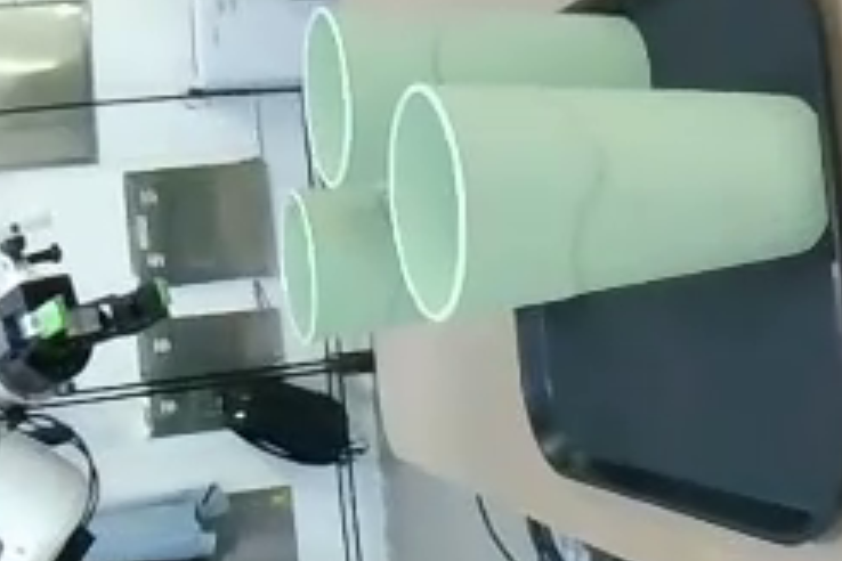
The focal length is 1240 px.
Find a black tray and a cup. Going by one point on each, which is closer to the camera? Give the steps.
Black tray: at (696, 391), depth: about 59.0 cm
Cup: at (528, 193), depth: about 41.6 cm
Depths: 41.6 < 59.0
Closer to the camera: cup
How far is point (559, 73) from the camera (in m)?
0.576
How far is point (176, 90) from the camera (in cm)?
435.8
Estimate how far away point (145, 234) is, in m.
4.318
